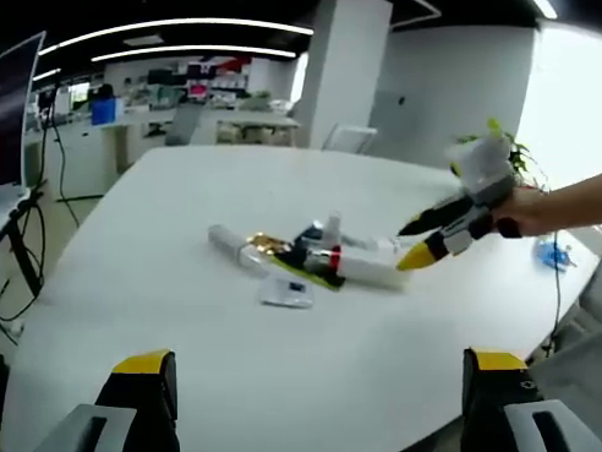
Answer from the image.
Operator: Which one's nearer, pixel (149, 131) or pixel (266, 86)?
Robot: The closer one is pixel (149, 131).
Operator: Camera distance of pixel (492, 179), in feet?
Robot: Roughly 0.7 feet from the viewpoint.
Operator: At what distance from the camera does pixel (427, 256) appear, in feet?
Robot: 0.9 feet, roughly.
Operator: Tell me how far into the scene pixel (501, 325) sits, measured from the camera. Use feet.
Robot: It's about 1.0 feet away.
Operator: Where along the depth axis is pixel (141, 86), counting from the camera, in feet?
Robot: Approximately 13.3 feet.
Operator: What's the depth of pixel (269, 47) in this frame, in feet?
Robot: I'd estimate 15.7 feet.
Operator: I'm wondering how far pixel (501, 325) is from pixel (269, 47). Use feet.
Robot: Roughly 20.4 feet.
